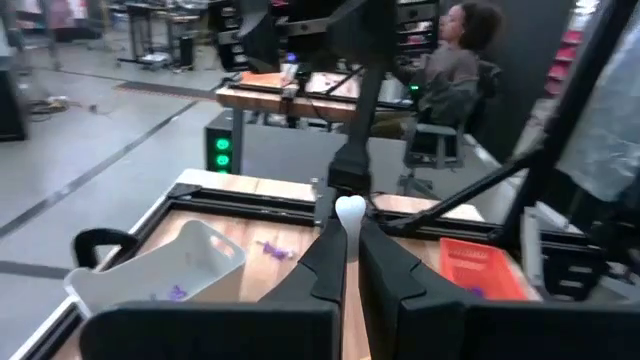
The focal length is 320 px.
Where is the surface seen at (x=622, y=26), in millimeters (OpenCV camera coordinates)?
(465, -241, 497)

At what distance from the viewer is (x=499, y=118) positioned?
3.403 metres

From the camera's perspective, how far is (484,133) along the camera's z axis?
364.0 cm

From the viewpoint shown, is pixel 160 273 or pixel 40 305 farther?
pixel 40 305

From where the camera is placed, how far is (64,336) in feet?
1.331

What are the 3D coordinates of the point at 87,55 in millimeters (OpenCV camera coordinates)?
(-3984, -2157, 5437)

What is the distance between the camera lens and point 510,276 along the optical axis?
55.5 centimetres

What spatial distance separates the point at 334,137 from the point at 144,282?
1212 mm

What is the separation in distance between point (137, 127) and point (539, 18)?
402.8 centimetres

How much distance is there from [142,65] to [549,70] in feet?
18.698

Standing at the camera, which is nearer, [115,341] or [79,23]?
[115,341]

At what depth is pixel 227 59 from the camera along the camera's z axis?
0.286 metres

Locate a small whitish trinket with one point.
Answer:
(349, 211)

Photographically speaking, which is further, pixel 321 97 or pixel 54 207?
pixel 54 207

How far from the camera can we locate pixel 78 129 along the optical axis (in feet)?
10.116

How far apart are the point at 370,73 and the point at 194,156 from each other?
259.8cm

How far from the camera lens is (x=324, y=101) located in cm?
171.3

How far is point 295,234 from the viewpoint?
26.05 inches
